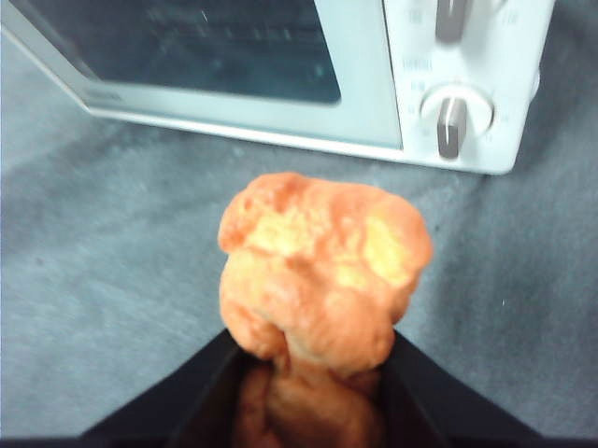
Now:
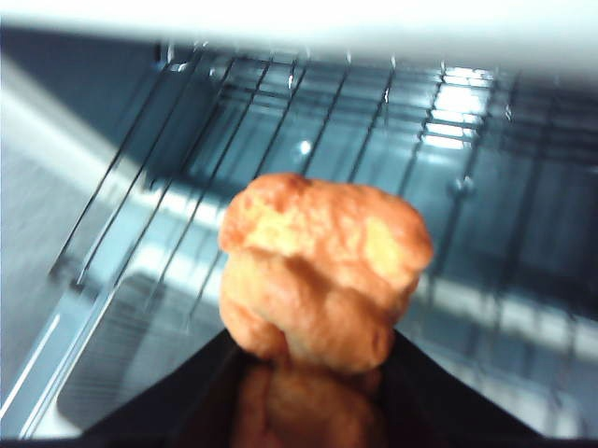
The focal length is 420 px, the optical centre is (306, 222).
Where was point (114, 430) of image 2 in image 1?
on the gripper
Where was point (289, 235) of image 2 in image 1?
moved
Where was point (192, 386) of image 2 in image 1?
on the gripper
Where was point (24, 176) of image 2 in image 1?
[12, 112]
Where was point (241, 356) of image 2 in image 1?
on the gripper
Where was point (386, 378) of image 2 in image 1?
on the gripper
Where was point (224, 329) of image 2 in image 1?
on the gripper
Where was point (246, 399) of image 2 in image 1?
on the gripper
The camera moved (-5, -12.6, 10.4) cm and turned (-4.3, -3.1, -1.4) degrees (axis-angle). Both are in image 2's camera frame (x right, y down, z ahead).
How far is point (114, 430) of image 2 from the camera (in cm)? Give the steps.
In image 1: it moves with the camera, so can't triangulate
Estimated depth ≈ 6.8 cm
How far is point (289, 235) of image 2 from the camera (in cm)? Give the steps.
In image 1: it moved, so can't triangulate
Estimated depth ≈ 9.3 cm
